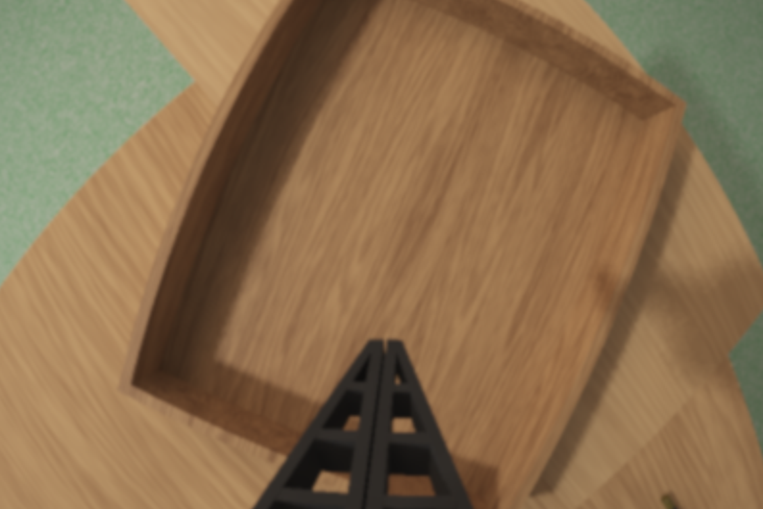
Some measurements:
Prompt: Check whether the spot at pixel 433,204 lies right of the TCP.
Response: yes

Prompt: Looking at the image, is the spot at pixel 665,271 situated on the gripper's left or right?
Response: My answer: right.

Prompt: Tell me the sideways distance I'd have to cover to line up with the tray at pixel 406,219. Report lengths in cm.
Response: 0.2 centimeters to the right.

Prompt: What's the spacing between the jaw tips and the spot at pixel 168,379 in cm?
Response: 17.8 centimeters.

